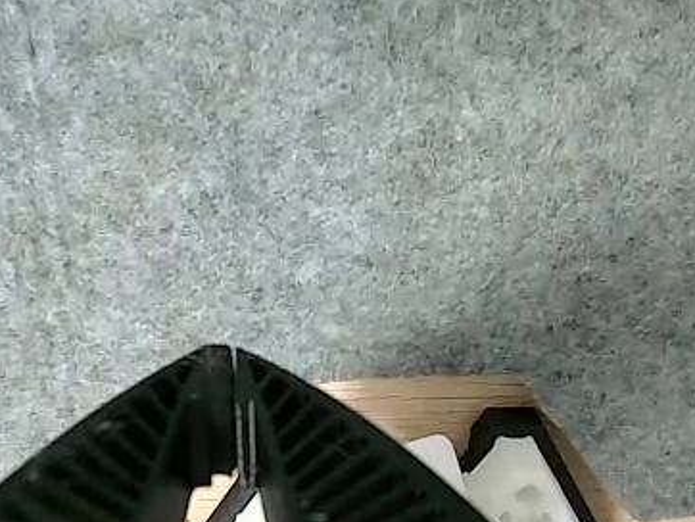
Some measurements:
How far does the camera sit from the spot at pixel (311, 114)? 19.2 centimeters
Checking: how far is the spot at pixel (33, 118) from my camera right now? 18.8 centimeters
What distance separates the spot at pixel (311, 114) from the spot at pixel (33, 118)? 6.2 centimeters
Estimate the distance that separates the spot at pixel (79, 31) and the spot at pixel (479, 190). 9.6 centimeters
